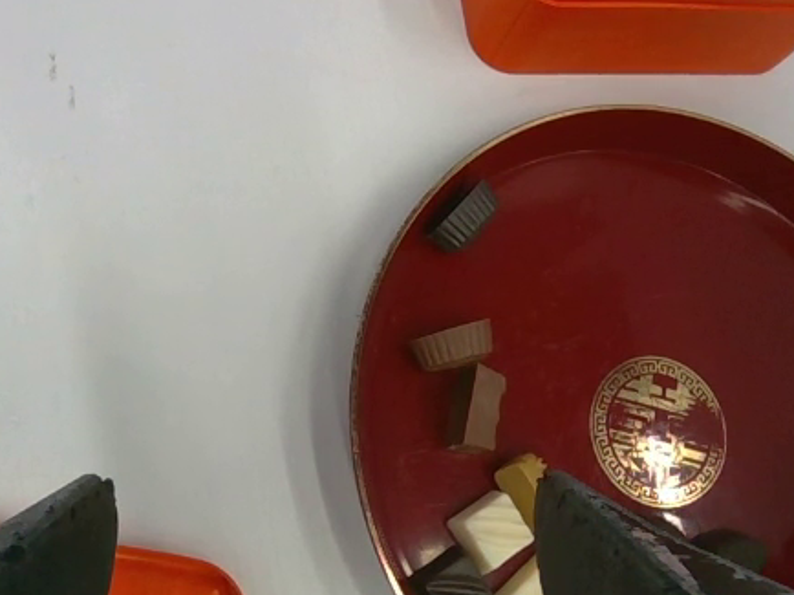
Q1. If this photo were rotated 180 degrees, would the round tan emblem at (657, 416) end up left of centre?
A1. yes

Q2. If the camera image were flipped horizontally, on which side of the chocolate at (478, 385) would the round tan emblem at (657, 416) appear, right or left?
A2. left

